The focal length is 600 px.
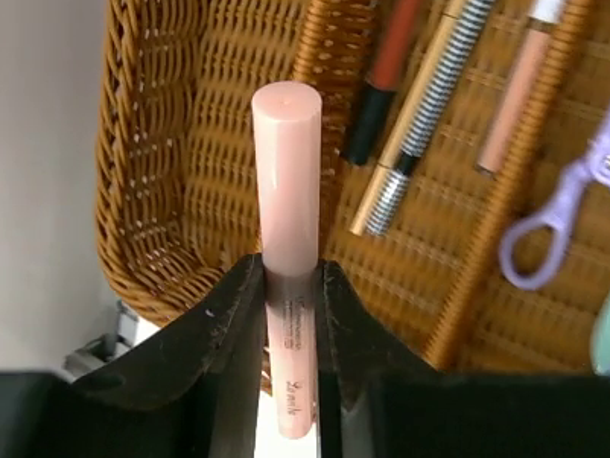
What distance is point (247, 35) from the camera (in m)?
0.297

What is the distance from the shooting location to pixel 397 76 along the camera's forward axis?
257 mm

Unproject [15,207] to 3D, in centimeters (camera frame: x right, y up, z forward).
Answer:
(-18.5, 1.4, 38.0)

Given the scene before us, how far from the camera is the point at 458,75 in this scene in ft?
0.817

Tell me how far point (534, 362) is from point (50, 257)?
0.332 meters

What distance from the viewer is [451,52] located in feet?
0.794

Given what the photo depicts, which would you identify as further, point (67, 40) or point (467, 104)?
point (67, 40)

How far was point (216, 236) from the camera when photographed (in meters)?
0.353

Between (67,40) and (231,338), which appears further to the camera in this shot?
(67,40)

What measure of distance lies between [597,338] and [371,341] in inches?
7.69

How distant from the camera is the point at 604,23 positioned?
21.8cm

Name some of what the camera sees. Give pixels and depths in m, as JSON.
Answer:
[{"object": "pale pink lip tube", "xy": [285, 178], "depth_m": 0.116}, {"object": "wicker tray", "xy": [157, 57], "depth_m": 0.292}, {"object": "red-and-black pencil", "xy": [390, 49], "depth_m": 0.251}, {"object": "peach tube", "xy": [533, 41], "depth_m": 0.222}, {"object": "striped pencil", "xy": [438, 79], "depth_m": 0.248}]

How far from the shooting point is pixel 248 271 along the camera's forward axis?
131 millimetres

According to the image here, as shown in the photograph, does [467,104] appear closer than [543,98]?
No

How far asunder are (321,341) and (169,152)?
0.259 meters

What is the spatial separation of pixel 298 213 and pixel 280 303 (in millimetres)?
28

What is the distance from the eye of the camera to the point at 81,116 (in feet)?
1.285

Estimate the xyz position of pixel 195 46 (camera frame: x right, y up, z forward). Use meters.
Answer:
(-0.057, 0.095, 0.307)
